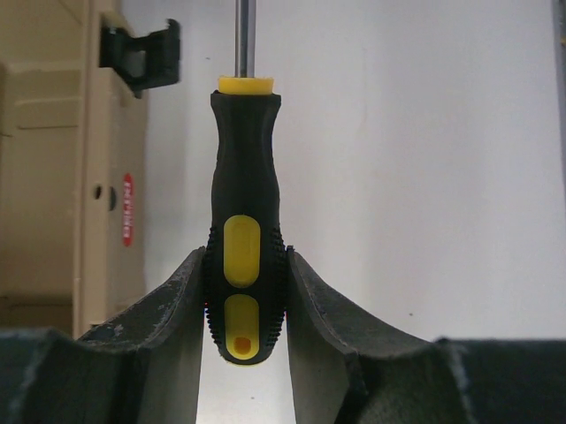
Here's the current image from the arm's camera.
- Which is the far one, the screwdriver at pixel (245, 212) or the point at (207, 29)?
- The point at (207, 29) is the more distant one.
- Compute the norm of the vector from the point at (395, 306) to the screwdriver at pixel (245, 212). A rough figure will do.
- Straight line: 0.37 m.
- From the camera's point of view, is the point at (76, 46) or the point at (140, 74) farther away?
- The point at (76, 46) lies farther out.
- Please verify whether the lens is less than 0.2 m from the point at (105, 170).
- no
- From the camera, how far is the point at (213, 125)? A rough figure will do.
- Approximately 0.47 m.
